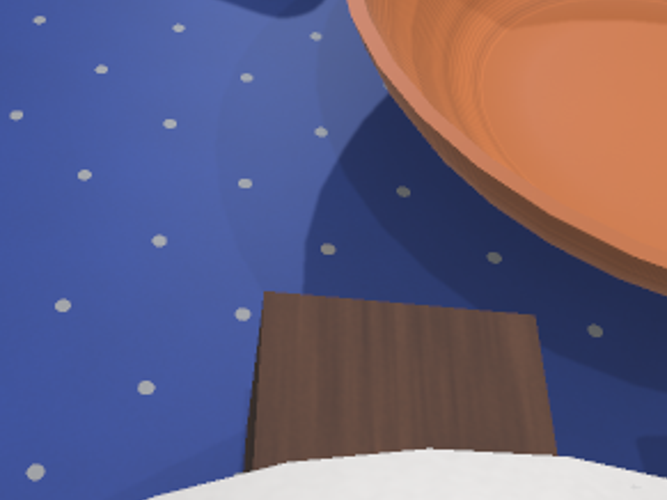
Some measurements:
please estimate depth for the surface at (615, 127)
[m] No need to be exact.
0.21 m
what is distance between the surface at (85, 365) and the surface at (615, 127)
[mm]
114 mm
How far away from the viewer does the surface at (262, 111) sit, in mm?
203 mm
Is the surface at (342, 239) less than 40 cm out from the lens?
Yes
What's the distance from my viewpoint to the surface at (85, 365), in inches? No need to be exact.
6 in
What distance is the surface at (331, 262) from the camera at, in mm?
181 mm
